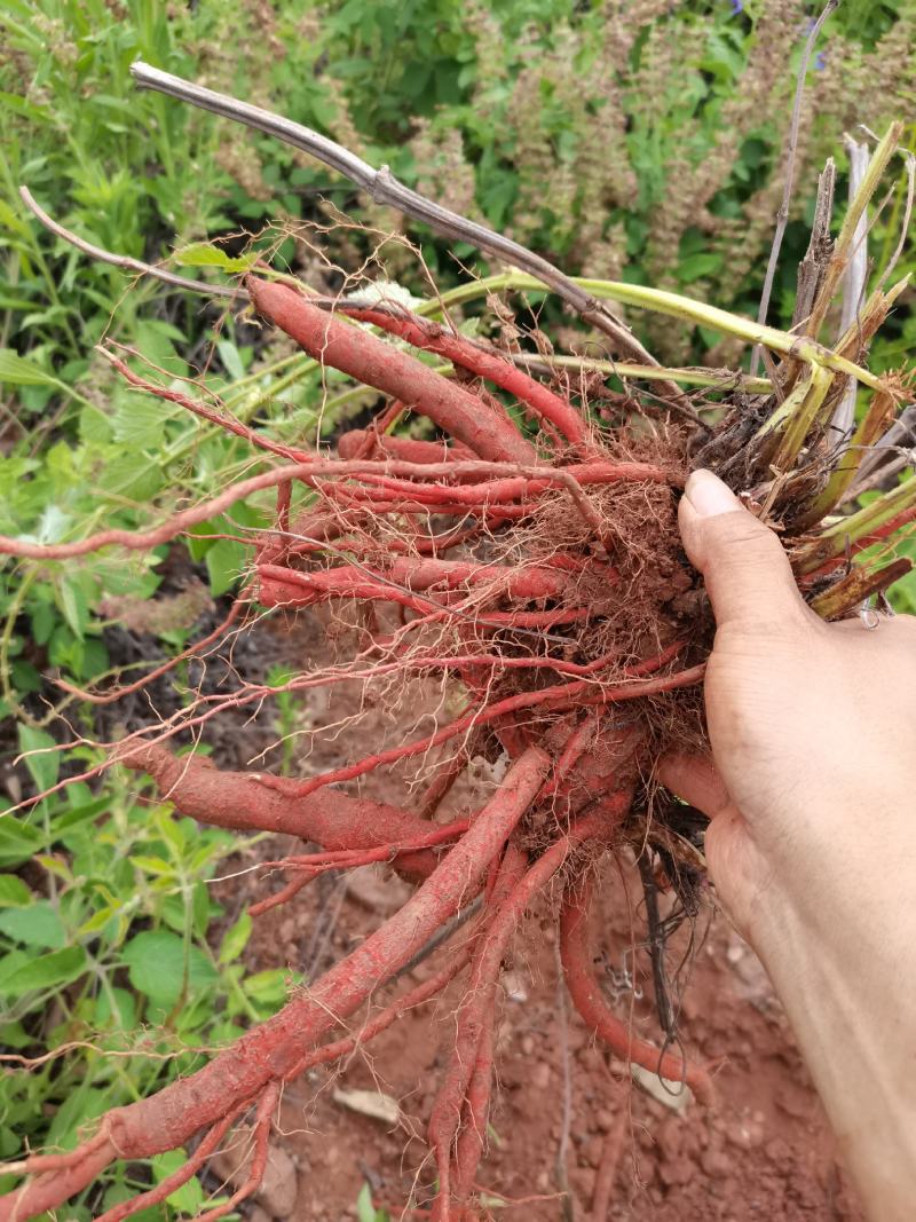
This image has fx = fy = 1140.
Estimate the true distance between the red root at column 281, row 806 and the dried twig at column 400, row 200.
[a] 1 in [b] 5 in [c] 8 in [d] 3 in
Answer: [c] 8 in
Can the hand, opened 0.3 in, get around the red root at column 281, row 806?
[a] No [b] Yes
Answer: [a] No
